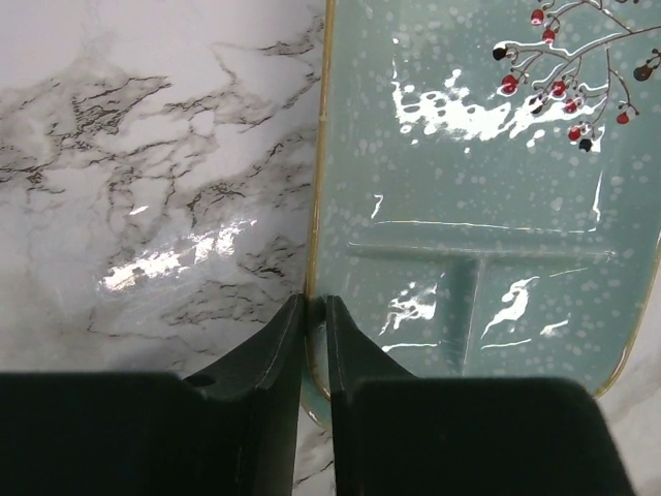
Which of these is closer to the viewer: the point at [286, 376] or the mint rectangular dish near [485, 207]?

It's the point at [286, 376].

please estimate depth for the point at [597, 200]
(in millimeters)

160 millimeters, roughly.

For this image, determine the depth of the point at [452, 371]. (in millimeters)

It's roughly 173 millimeters from the lens.

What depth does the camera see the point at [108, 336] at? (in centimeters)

I'd estimate 17.6 centimeters.

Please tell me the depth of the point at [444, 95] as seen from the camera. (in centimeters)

15.2 centimeters from the camera.

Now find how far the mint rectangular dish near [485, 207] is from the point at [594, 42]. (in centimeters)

It comes to 7.0 centimeters.

